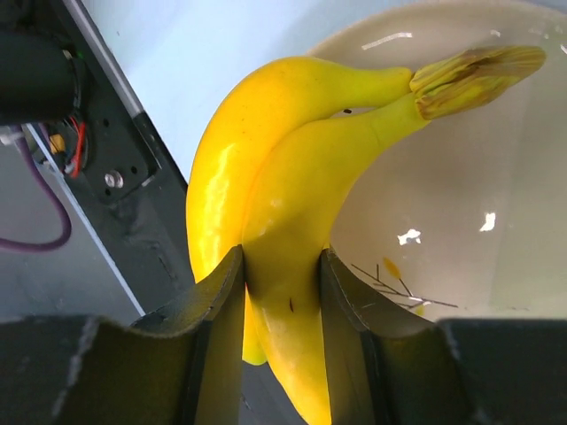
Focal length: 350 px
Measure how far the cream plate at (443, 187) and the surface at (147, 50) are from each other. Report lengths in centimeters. 20.8 centimetres
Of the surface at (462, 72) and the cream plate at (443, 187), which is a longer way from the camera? the cream plate at (443, 187)
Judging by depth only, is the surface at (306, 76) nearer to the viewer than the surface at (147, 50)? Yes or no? yes
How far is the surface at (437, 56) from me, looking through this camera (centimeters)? 15.9 centimetres
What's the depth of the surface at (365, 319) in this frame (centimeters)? 7.5 centimetres
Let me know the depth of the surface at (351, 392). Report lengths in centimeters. 7.6 centimetres
